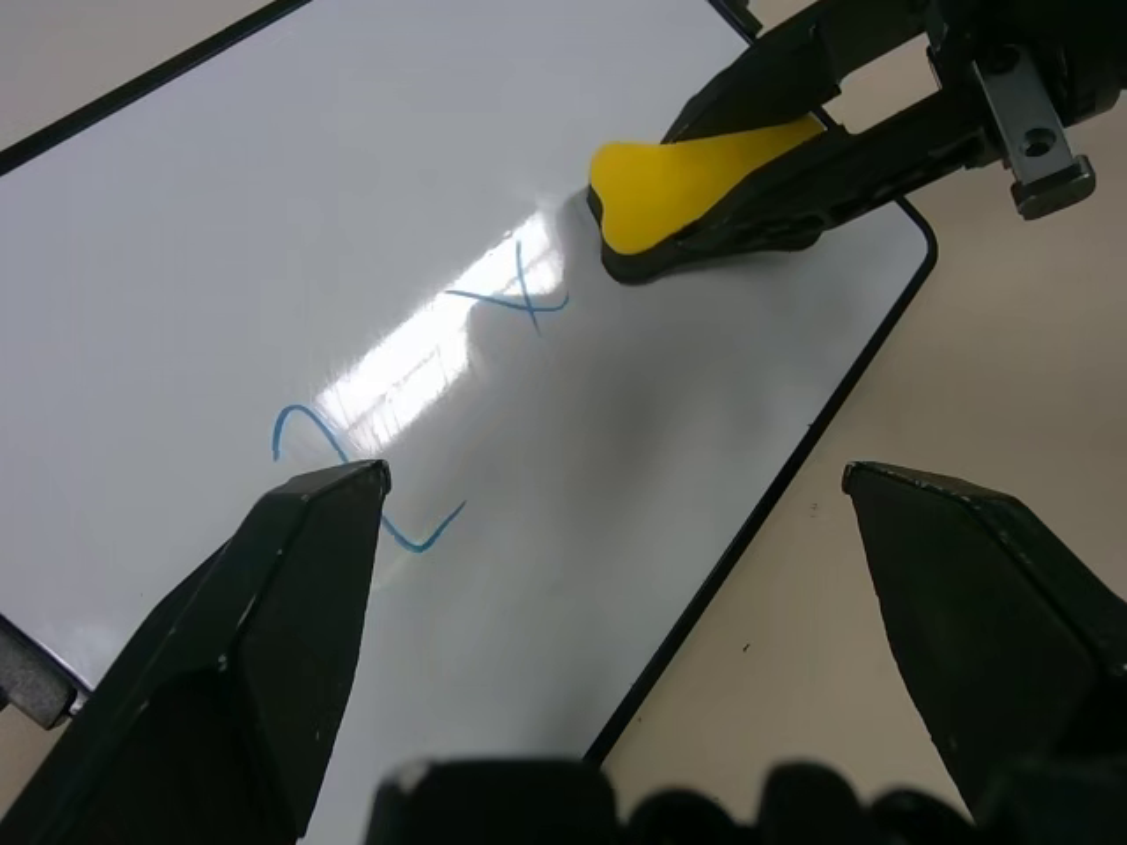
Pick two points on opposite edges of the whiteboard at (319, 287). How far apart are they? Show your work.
Actual size ~ 19.5 cm
Edge pixels: (94, 126), (712, 569)
Apparent size = sqrt((712 - 94)**2 + (569 - 126)**2) = 760 px
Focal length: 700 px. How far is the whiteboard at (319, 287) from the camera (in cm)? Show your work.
Distance from the camera = focal length * actual size / apparent size = 700 * 19.5 / 760 = 18.0 cm
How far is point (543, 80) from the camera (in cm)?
21.5
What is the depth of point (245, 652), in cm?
6.0
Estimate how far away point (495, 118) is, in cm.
20.7
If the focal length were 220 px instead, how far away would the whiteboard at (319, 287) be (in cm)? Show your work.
Distance from the camera = focal length * actual size / apparent size = 220 * 19.5 / 760 = 5.6 cm
